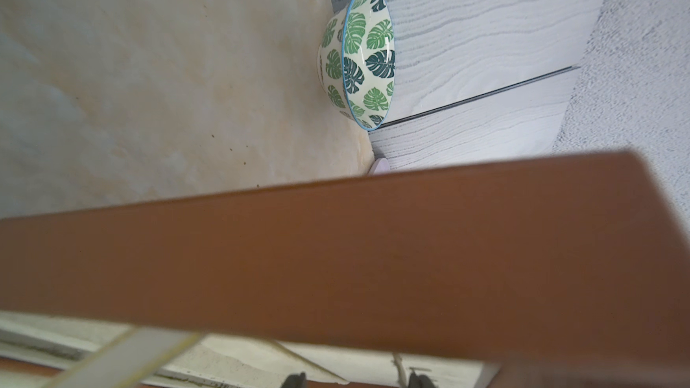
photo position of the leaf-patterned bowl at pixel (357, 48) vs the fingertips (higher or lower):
higher
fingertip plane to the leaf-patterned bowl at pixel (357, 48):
0.283 m
